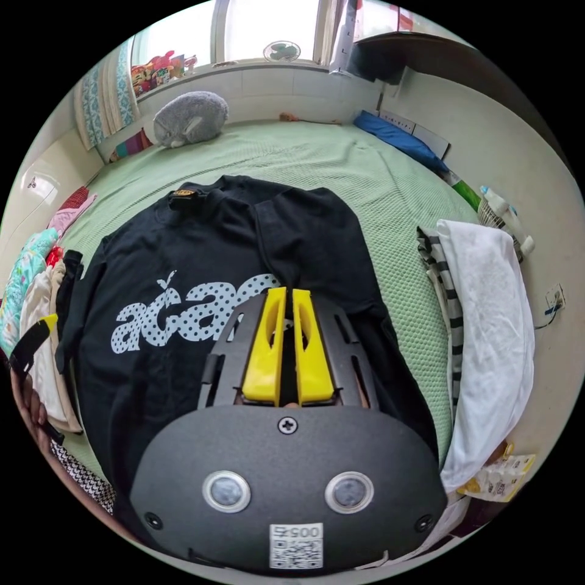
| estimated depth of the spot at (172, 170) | 385 millimeters |
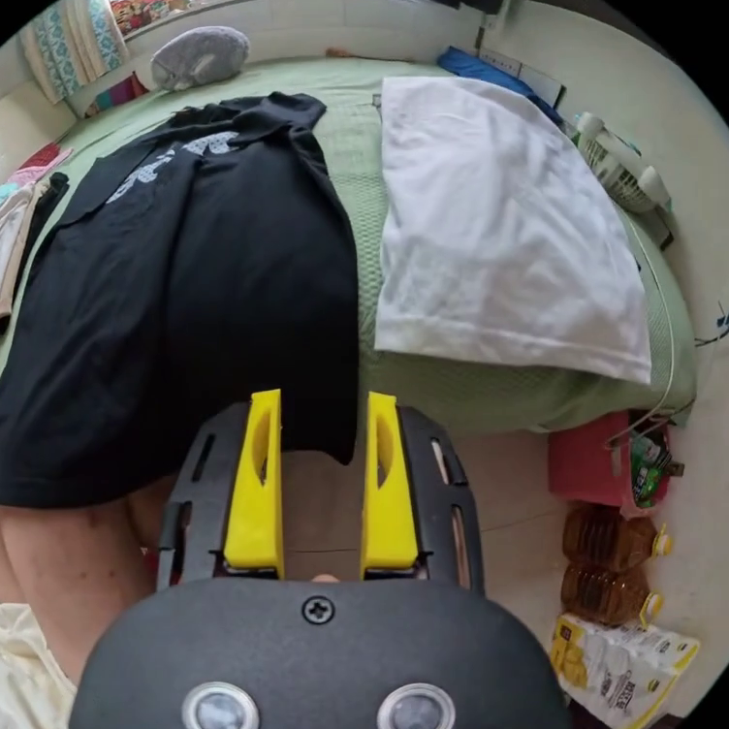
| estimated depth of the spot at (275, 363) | 188 millimeters |
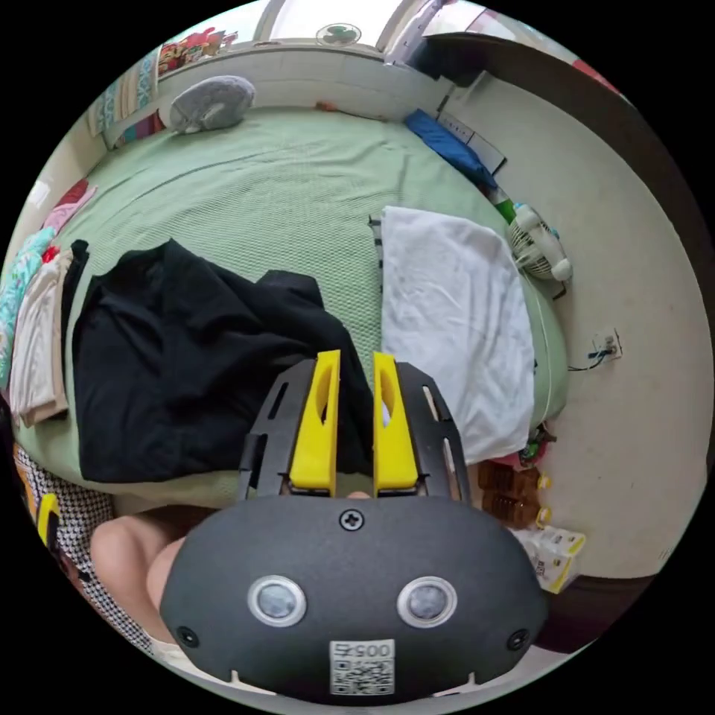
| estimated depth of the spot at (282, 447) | 68 millimeters |
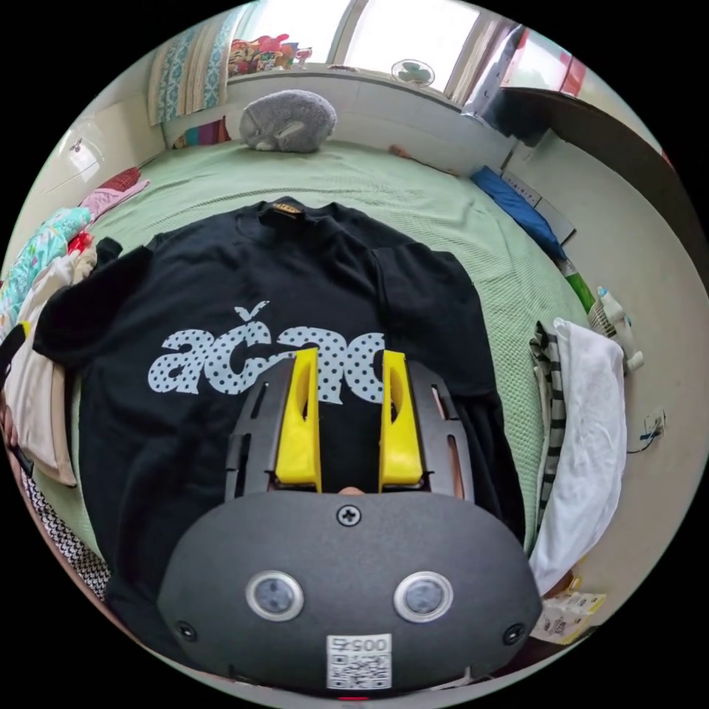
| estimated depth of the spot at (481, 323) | 229 millimeters |
